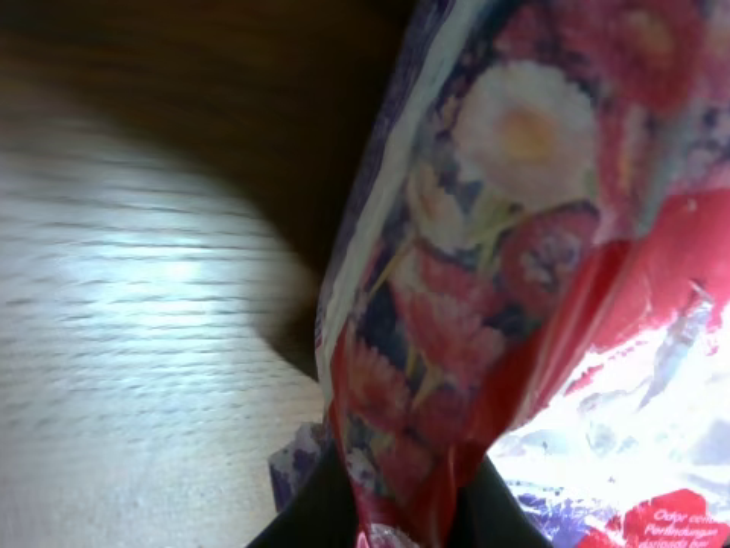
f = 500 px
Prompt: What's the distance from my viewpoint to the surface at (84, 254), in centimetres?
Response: 9.0 cm

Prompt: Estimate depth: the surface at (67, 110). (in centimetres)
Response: 7.6 cm

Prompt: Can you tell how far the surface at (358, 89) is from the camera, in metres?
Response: 0.088 m

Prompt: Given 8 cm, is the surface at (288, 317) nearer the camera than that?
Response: No

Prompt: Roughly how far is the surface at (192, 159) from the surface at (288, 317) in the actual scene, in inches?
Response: 1.7 in

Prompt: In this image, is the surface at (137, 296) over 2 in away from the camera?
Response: Yes

